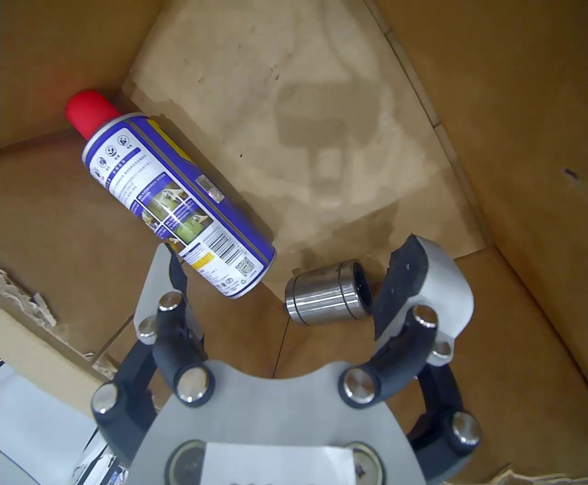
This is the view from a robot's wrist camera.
From where the picture was taken, point (x=213, y=164) is about 0.20 m away.
The camera sees point (x=132, y=128) at a depth of 0.15 m.
The estimated distance from point (x=416, y=161) to point (x=253, y=183) is 0.13 m.
